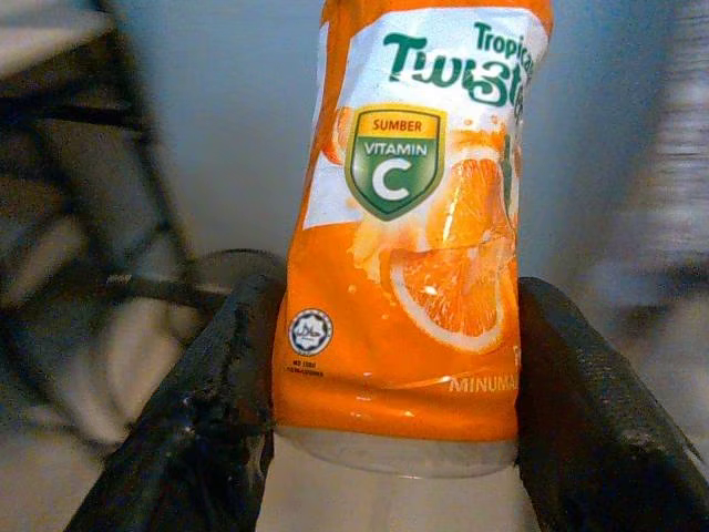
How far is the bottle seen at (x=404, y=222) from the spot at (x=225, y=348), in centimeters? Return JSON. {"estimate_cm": 3.6}
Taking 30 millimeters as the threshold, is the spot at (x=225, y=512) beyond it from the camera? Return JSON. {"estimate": true}
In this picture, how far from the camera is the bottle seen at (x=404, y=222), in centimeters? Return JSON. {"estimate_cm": 7.8}
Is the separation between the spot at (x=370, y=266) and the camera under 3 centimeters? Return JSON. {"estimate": false}
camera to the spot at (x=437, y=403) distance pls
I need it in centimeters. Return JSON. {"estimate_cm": 7.2}
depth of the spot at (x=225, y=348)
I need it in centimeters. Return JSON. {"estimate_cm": 7.0}
